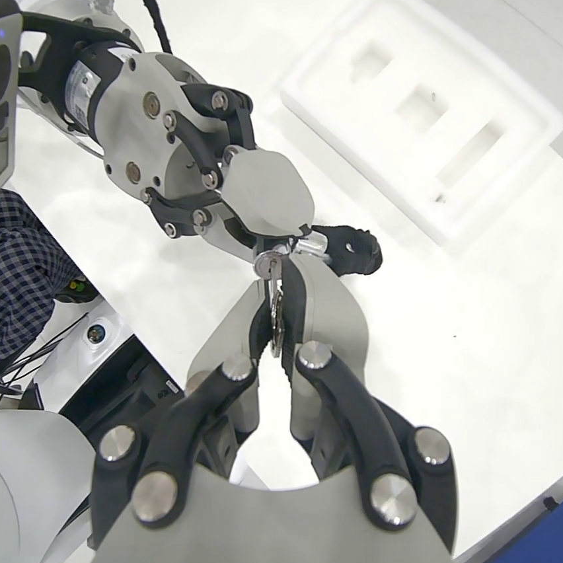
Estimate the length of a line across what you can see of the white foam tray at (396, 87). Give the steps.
Real span ≈ 21.3 cm
Edge pixels: (363, 175), (480, 44)
Span in the image = √((480 − 363)² + (175 − 44)²) = 176 px
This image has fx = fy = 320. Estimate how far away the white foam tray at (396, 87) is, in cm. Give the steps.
Depth = focal length × real span / span in the image = 320 × 21.3 / 176 = 38.7 cm
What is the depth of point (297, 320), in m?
0.100
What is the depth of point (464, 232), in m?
0.382
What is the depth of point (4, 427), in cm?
37.8
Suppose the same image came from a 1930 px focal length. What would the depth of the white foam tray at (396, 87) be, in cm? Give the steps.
Depth = focal length × real span / span in the image = 1930 × 21.3 / 176 = 233.6 cm
